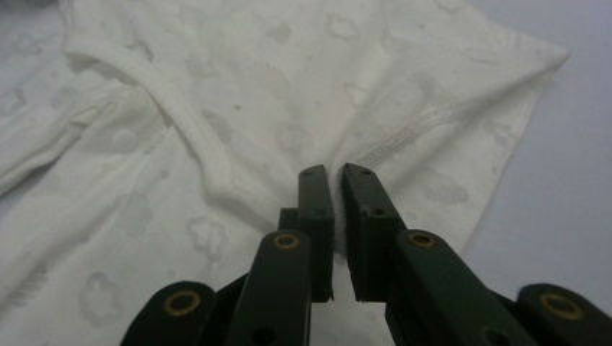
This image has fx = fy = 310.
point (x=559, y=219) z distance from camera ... 5.0 inches
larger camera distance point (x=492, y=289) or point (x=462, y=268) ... point (x=492, y=289)
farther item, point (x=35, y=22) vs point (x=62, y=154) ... point (x=35, y=22)
